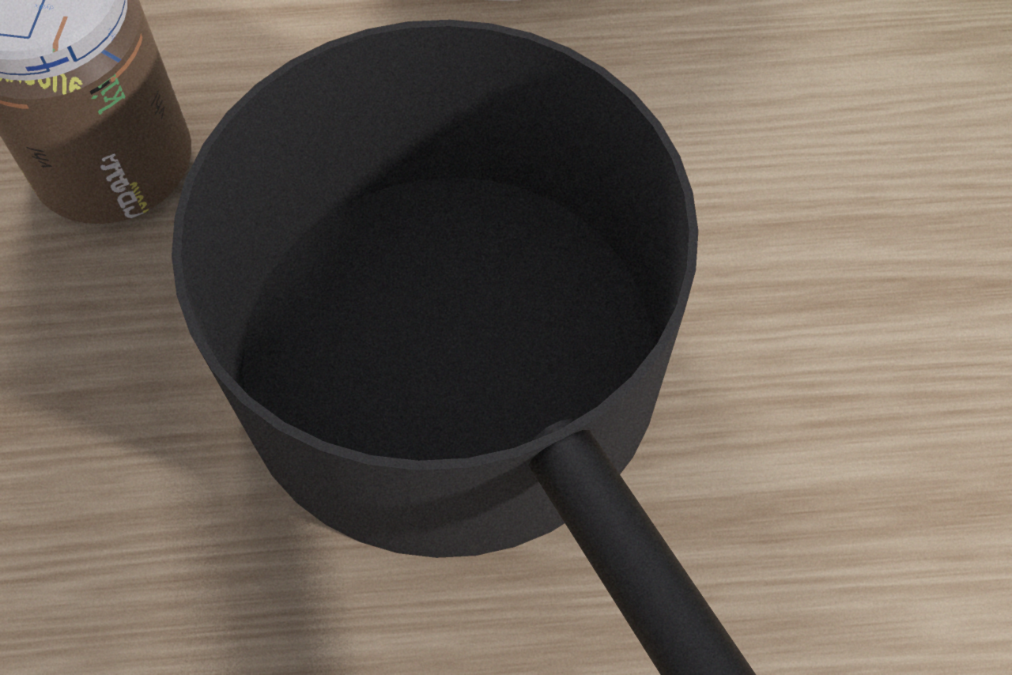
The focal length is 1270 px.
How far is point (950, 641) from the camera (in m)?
0.445
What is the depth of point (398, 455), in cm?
47.3
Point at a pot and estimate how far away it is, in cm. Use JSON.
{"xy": [453, 301], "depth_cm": 50.3}
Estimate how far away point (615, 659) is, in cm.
44.3
